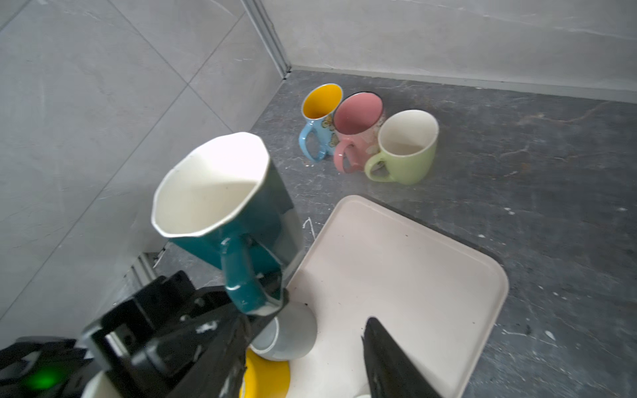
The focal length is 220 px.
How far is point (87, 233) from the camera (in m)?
0.553
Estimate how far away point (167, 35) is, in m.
0.532
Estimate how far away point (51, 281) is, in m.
0.534
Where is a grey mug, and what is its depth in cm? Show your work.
Pixel: (293, 330)
Edge pixels: (268, 359), (313, 312)
Size in pixels = sqrt((313 - 268)^2 + (359 - 312)^2) = 65 px
Physical size: about 9.8 cm
Distance = focal length * physical size / size in pixels = 220 * 9.8 / 65 = 33.2 cm
